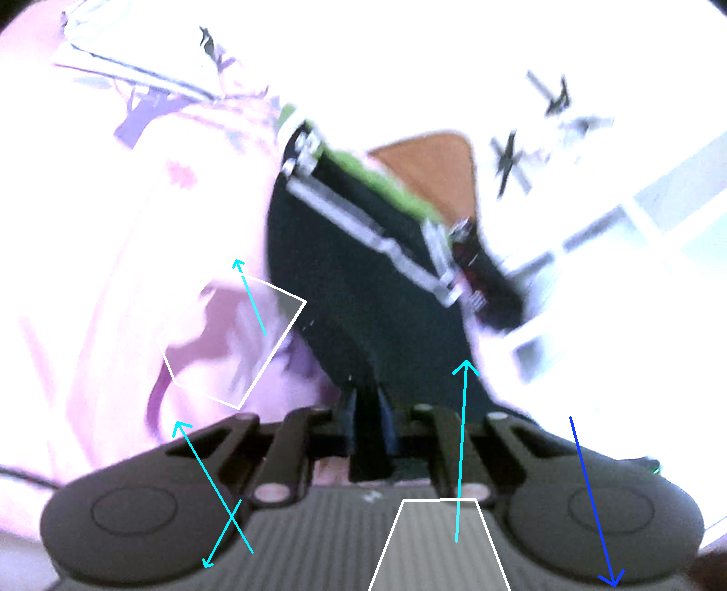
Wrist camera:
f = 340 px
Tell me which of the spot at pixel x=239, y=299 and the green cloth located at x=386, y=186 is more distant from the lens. The green cloth located at x=386, y=186
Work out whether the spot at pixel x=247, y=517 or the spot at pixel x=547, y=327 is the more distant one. The spot at pixel x=547, y=327
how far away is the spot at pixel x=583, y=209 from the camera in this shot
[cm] Approx. 80.6 cm
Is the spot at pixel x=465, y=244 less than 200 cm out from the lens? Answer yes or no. Yes
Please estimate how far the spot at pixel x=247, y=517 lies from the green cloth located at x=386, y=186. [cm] Approx. 53.5 cm
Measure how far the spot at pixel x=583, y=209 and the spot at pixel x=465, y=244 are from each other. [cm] Approx. 47.1 cm
